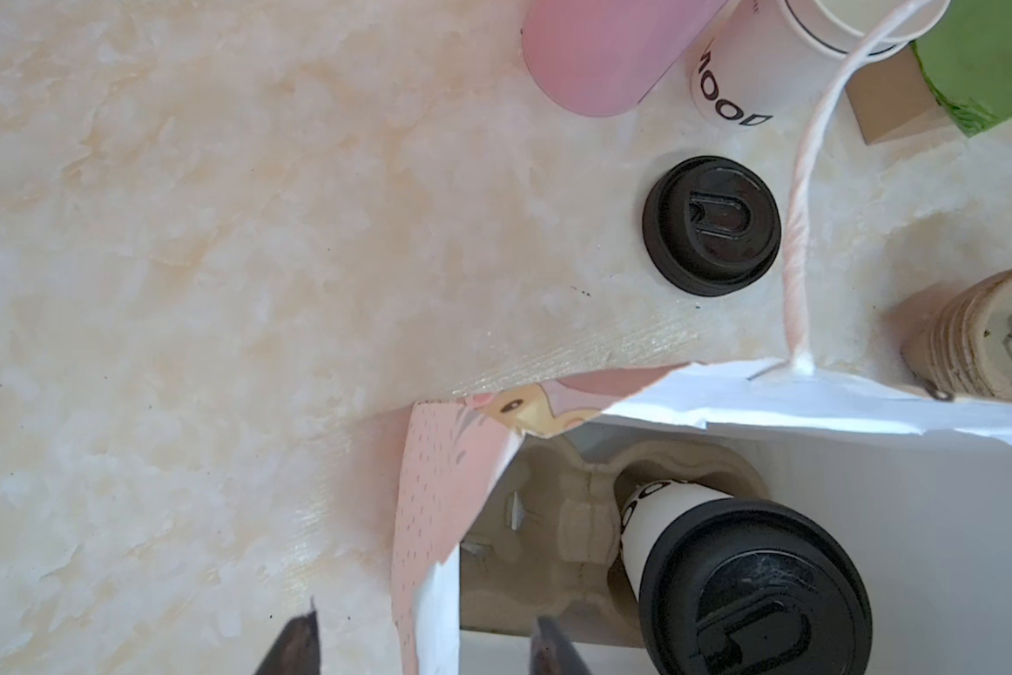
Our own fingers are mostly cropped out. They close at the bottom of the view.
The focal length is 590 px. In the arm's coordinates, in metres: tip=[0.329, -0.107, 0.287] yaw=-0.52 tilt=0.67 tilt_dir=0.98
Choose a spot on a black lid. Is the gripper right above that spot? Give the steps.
Black lid: at (751, 590)
Spot straight below the gripper: (411, 617)
Error right in the picture ≈ 0.140 m
Error up in the picture ≈ -0.025 m (as if seen from straight overhead; perspective puts the point's pixel above the landing spot)
Picture right, in the arm's axes = (cos(yaw), sin(yaw)) = (cos(-0.52), sin(-0.52)) = (0.868, -0.497)
Picture up, in the arm's axes = (-sin(yaw), cos(yaw)) = (0.497, 0.868)
Move = error right × picture right + error up × picture up = 0.140 × (0.868, -0.497) + (-0.025) × (0.497, 0.868) = (0.109, -0.091) m
Target = tip + move = (0.329, -0.107) + (0.109, -0.091) = (0.438, -0.198) m
Length of the move = √(0.109² + (-0.091)²) = 0.142 m
Lined up (within 0.02 m)? 0.142 ≥ 0.02, so no
